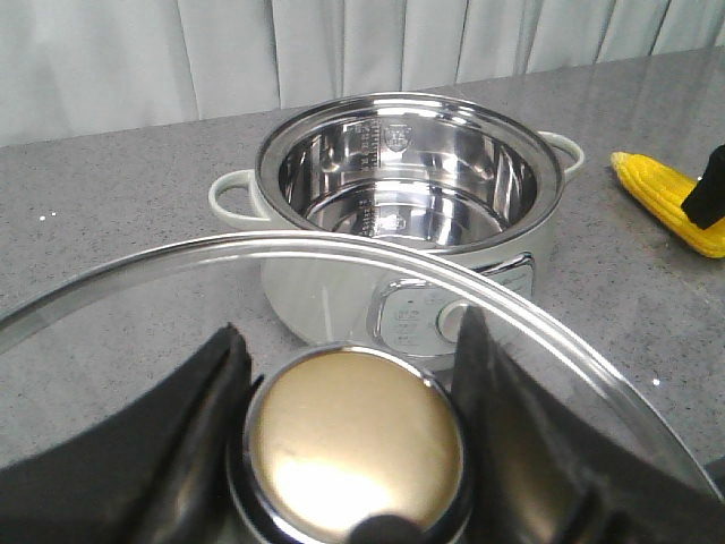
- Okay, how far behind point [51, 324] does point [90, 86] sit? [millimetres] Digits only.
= 534
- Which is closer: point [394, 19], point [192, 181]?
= point [192, 181]
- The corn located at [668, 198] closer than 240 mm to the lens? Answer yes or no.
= No
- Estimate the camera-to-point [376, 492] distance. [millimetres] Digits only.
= 87
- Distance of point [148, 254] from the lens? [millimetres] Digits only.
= 182
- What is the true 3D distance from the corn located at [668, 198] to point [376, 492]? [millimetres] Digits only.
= 577
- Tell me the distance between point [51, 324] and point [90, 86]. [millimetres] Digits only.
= 630
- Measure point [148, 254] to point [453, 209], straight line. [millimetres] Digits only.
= 371
